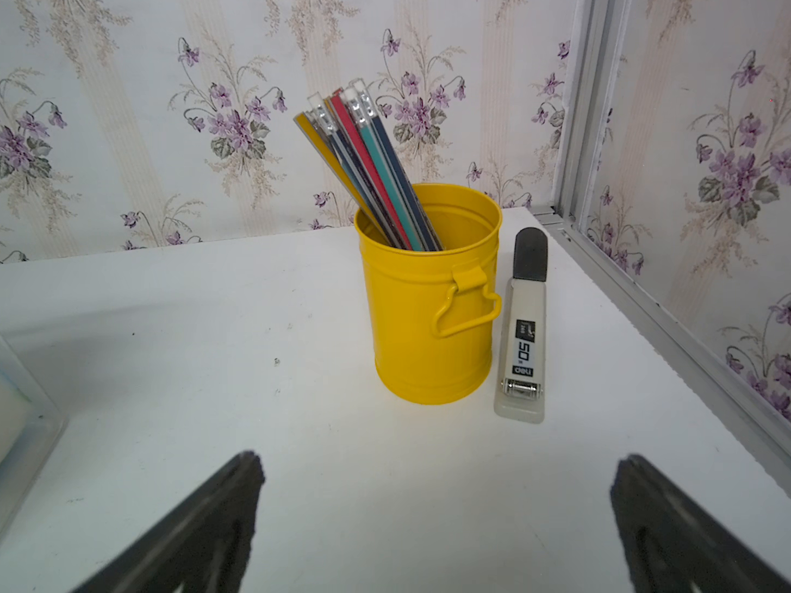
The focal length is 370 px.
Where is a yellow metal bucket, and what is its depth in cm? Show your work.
Pixel: (433, 292)
Edges: (367, 294), (496, 294)
Apparent size = 496 - 367 = 129 px
Actual size: about 8.1 cm
Depth = focal length * actual size / apparent size = 370 * 8.1 / 129 = 23.2 cm
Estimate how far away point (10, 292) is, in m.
0.374
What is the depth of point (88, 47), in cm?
38.9
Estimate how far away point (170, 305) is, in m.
0.352
